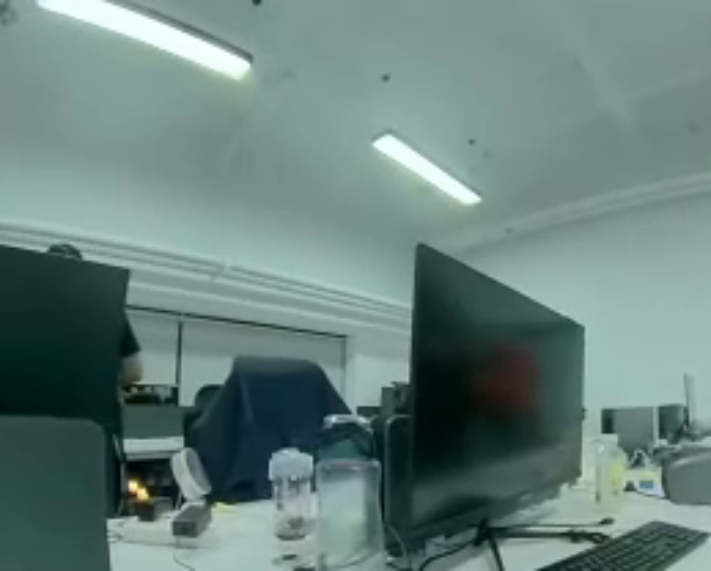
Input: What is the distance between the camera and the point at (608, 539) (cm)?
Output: 56.0 centimeters
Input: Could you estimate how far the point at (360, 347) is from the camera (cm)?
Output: 433.2 centimeters
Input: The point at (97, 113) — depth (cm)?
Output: 315.3 centimeters
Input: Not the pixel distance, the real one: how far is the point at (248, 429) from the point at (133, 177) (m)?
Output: 2.859 meters
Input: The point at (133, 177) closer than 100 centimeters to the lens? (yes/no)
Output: No
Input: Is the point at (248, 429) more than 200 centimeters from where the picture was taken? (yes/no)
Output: No
